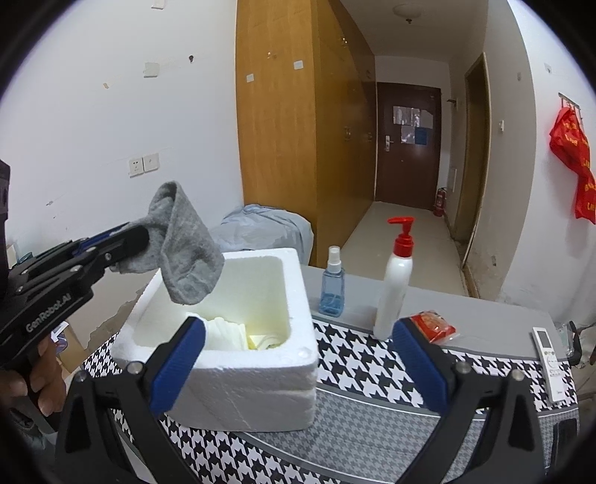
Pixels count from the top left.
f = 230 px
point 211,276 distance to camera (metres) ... 0.18
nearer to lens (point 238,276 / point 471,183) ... point 238,276
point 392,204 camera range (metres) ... 3.49
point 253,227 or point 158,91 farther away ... point 253,227
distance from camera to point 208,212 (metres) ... 1.37
